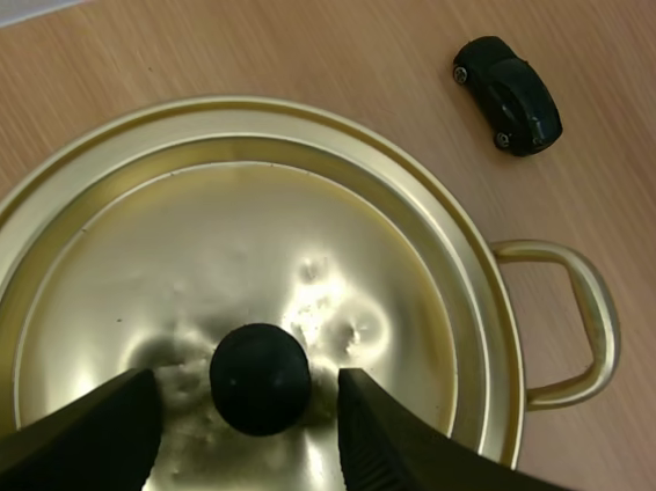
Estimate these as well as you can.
<question>Treating the image as a 2D array with row 0 at the bottom, is the car @ 512,119 in a lower-numbered row than the lid @ 198,218?</question>
<answer>no</answer>
<question>Which way should the camera turn, right or left, for the lid @ 198,218 to still be visible after whatever is at the centre of the current view has left the frame?</question>
<answer>left</answer>
<question>Is `depth(the small black knob @ 260,379) - depth(the car @ 512,119)` positive or negative?</question>
<answer>negative</answer>
<question>If you tore the picture into two strips with a vertical tear separating the small black knob @ 260,379 from the car @ 512,119, which strip would the car @ 512,119 be on, the left or right strip?</question>
<answer>right</answer>
<question>If the image is turned a quarter turn counterclockwise, does the car @ 512,119 end up higher or lower than the lid @ 198,218?</question>
<answer>higher</answer>
